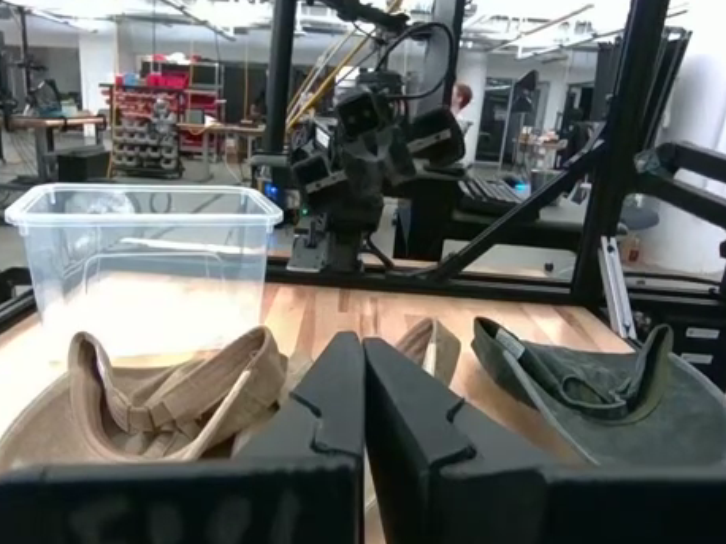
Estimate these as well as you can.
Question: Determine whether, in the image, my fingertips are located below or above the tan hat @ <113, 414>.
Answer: above

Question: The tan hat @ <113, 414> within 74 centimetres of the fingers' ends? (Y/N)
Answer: Y

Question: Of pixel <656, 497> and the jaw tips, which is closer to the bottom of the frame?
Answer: pixel <656, 497>

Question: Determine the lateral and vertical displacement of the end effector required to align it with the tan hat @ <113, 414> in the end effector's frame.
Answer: left: 16.1 centimetres, down: 17.1 centimetres

